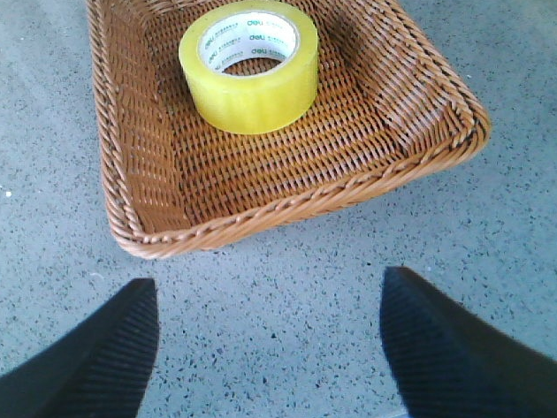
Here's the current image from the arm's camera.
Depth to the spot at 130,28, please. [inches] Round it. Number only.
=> 16
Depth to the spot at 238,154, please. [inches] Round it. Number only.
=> 14
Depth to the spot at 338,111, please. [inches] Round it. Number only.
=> 14
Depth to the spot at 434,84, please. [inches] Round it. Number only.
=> 12
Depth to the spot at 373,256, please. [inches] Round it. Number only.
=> 12
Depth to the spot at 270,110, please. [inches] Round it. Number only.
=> 13
